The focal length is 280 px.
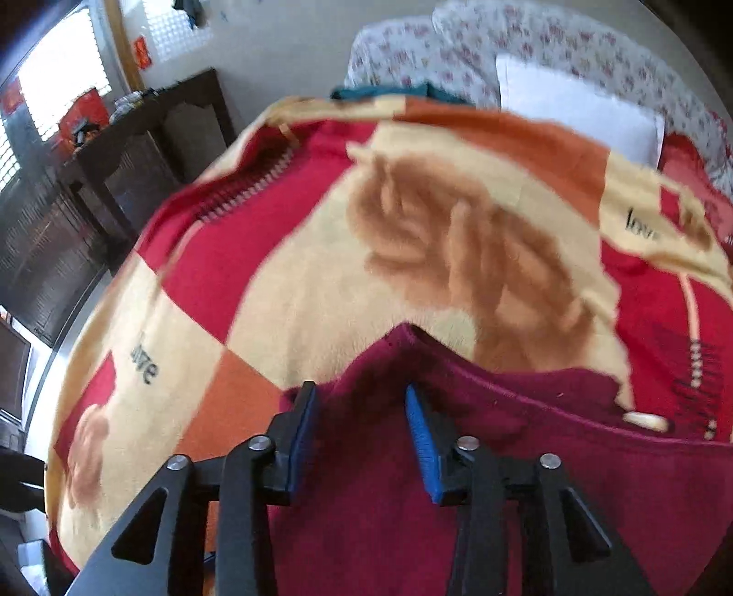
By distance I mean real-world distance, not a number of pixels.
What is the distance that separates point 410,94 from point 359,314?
0.582 m

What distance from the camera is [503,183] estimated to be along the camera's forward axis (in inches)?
7.58

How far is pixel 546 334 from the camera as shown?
13.3 cm

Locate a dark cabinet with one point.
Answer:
[138,151]

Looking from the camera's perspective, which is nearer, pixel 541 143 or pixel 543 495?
pixel 543 495

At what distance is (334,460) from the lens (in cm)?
11.4

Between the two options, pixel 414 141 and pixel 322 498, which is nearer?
pixel 322 498

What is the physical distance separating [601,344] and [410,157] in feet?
0.650

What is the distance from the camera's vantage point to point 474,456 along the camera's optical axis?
68mm

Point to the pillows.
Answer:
[548, 74]

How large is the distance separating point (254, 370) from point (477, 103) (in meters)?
0.646

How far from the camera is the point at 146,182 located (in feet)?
4.627

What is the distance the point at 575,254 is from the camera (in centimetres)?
16.5

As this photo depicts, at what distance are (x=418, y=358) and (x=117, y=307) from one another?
1.108 feet

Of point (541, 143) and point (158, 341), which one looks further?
point (541, 143)

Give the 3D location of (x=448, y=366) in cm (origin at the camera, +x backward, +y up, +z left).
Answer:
(-10.4, -2.0, -3.4)

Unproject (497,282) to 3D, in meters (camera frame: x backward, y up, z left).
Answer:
(-0.153, 0.020, -0.081)

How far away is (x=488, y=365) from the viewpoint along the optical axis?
0.404 ft

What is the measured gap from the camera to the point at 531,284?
0.150 meters
